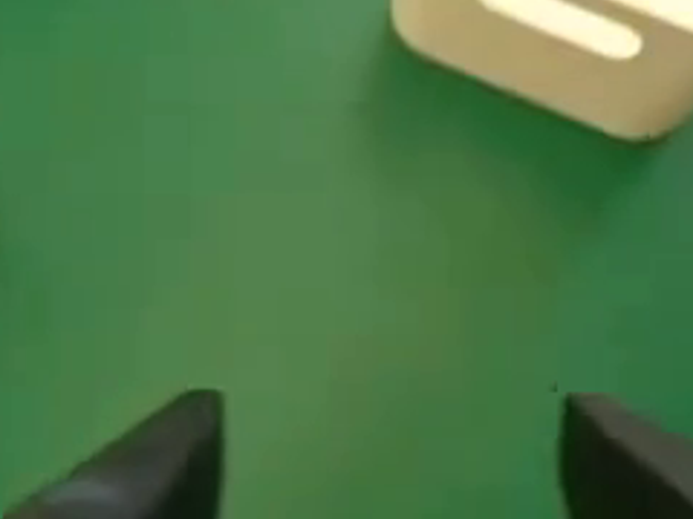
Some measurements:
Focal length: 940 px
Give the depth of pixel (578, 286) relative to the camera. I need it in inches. approx. 13.6 in
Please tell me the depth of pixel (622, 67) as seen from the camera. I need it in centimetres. approx. 32.1 cm
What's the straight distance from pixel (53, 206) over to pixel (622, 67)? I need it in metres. approx. 0.205 m
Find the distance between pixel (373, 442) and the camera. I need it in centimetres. approx. 31.9 cm
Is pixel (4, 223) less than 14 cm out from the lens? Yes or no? no
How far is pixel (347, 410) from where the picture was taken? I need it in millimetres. approx. 322 mm
